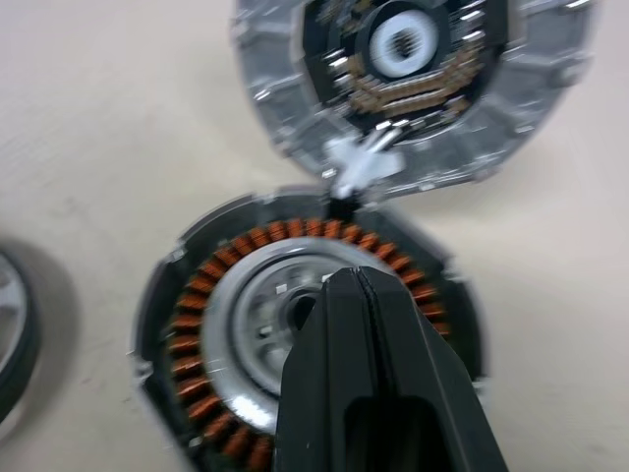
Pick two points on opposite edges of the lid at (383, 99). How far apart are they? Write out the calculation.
Real size: about 9.0 cm
Endpoints: (253, 99), (556, 99)
Apparent size = 556 - 253 = 303 px
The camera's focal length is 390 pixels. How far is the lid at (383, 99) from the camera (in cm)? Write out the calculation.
Depth = focal length * real size / apparent size = 390 * 9.0 / 303 = 11.6 cm
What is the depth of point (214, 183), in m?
0.173
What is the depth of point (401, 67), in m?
0.116
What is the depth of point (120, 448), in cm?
11.0
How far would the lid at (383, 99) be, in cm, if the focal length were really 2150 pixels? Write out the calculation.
Depth = focal length * real size / apparent size = 2150 * 9.0 / 303 = 63.9 cm
